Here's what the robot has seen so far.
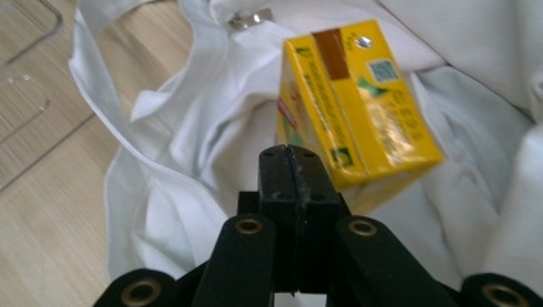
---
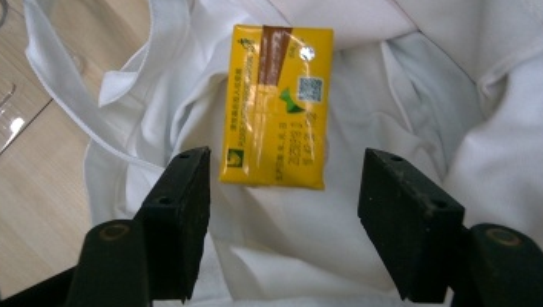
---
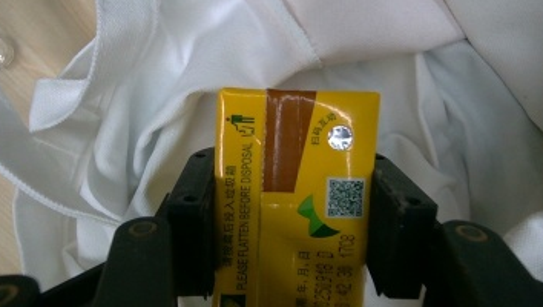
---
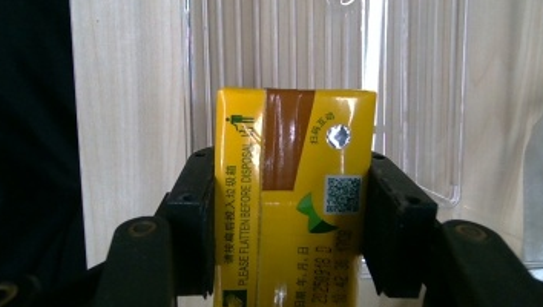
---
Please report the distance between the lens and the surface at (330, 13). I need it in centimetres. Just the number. 18.9
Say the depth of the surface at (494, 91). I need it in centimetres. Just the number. 20.8
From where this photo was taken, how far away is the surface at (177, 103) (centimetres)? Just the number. 18.4
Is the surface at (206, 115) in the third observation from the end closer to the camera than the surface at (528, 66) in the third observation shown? No
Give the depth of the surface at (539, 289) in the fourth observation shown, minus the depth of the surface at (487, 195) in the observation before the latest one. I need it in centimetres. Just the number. -13.0
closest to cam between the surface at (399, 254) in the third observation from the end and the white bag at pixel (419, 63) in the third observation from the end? surface at (399, 254) in the third observation from the end
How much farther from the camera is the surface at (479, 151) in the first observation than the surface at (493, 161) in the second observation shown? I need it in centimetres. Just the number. 6.5
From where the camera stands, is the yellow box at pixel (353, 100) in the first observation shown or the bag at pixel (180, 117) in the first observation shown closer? yellow box
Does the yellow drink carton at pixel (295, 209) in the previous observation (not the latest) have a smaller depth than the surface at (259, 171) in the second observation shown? Yes
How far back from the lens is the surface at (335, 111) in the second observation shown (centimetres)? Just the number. 23.5
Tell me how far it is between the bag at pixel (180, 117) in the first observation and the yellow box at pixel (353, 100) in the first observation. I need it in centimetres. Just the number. 12.1
